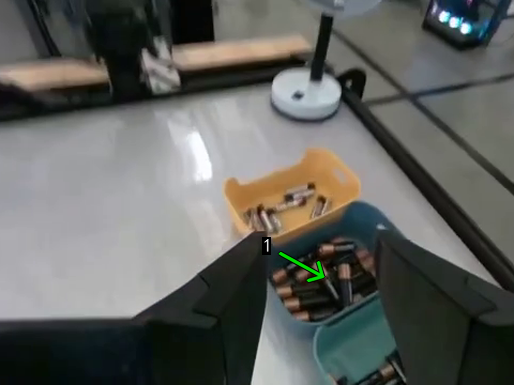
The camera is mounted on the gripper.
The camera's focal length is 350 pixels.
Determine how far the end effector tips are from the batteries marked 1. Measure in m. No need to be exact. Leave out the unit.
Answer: 0.28
